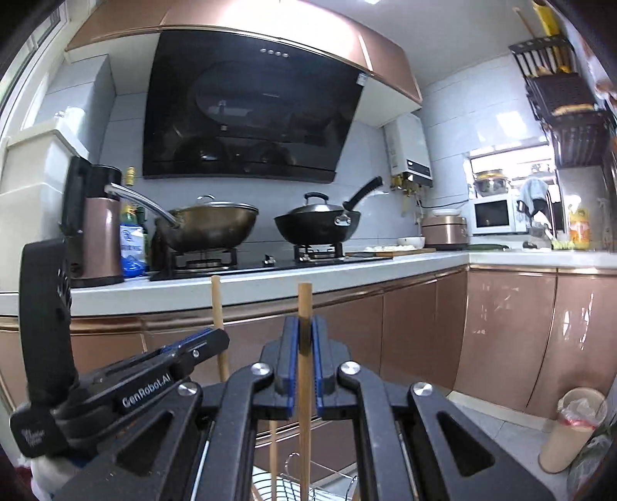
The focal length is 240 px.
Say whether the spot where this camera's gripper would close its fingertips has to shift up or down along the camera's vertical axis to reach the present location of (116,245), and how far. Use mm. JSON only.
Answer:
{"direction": "up", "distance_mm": 67}

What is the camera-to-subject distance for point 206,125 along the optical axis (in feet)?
2.371

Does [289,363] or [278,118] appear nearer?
[289,363]

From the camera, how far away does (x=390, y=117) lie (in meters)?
1.209

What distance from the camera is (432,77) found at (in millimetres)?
1227

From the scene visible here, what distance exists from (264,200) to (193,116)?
49.2cm

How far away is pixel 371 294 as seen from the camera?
0.581 meters

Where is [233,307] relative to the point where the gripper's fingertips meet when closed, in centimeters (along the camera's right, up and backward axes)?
(-13.2, -5.1, -28.6)

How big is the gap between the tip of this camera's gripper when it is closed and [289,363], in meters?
0.044

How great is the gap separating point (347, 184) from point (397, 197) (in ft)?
1.385

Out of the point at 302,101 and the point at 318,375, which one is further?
the point at 302,101

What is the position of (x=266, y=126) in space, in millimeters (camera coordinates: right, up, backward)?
(-153, 522, -814)

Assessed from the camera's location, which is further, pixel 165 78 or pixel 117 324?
pixel 165 78

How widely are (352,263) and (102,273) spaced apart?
621 mm

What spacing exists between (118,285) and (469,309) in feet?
4.108

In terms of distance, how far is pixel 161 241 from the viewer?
0.760 metres

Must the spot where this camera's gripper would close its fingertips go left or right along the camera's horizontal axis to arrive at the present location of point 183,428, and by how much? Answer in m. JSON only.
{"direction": "left", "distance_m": 0.037}

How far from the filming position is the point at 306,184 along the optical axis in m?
1.126

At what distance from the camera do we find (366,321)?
574mm

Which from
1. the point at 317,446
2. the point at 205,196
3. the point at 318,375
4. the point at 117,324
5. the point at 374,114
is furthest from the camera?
the point at 374,114

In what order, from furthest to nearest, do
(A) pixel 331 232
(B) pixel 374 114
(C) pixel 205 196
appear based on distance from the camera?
1. (B) pixel 374 114
2. (C) pixel 205 196
3. (A) pixel 331 232

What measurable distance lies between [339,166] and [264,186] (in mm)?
459

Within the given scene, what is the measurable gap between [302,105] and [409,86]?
0.684m

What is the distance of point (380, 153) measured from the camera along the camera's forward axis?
1376 mm

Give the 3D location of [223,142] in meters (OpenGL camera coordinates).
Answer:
(-0.320, 0.460, -0.808)

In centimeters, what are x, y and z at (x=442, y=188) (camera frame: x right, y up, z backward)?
(98.8, 51.5, -144.7)

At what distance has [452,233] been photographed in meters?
1.212
